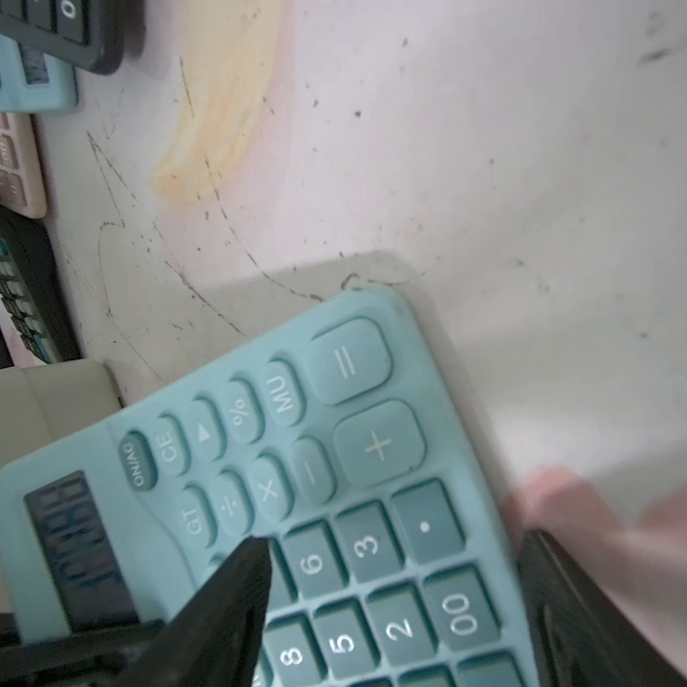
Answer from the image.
the light blue calculator at (306, 445) height off gripper centerline, wrist view ... 1.7 centimeters up
left or right the light blue calculator at (306, 445) ... Left
move to the black calculator at (72, 30) in tool frame ... 11.4 centimeters to the left, 11.7 centimeters up and 10.3 centimeters forward
